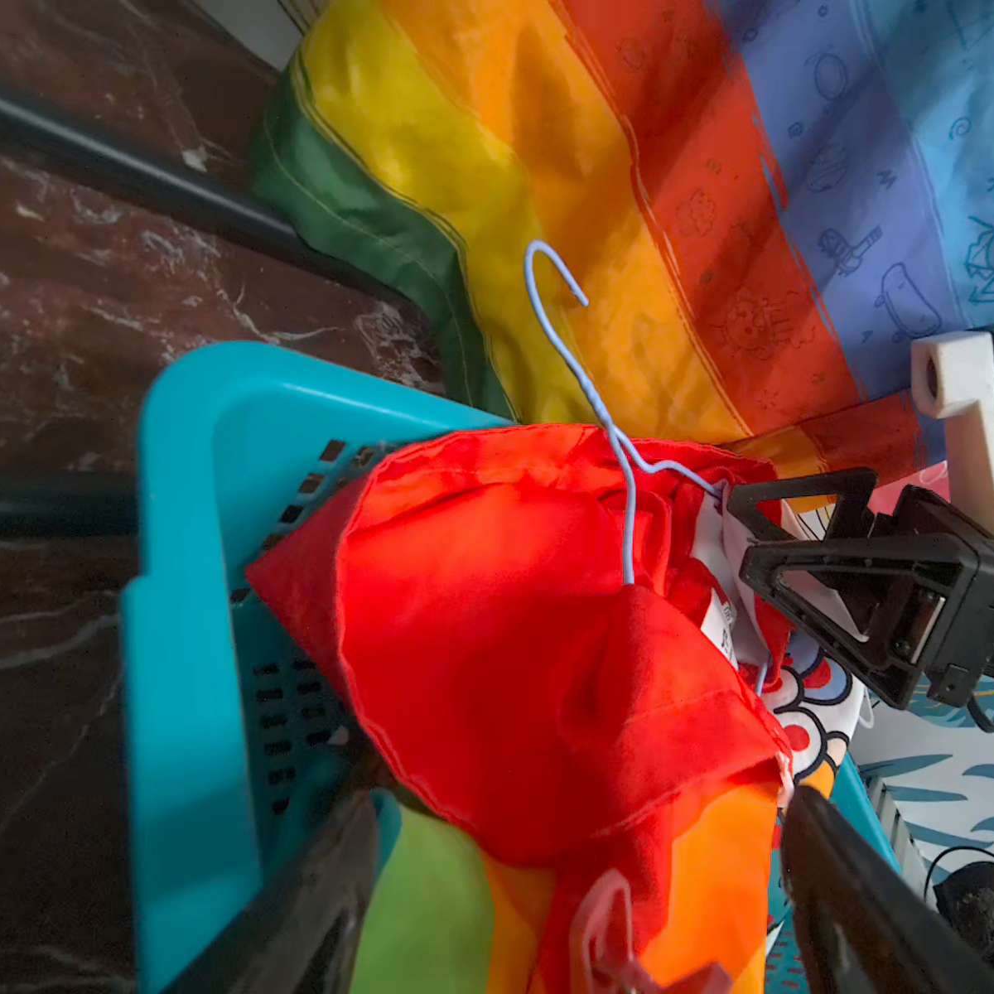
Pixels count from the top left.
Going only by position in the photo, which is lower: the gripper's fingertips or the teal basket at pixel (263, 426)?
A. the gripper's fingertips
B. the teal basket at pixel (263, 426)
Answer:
A
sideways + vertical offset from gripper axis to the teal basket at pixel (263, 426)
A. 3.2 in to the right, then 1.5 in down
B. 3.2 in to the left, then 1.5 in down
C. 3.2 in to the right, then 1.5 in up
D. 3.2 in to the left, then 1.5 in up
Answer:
D
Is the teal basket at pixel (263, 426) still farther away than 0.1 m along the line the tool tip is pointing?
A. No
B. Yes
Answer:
A
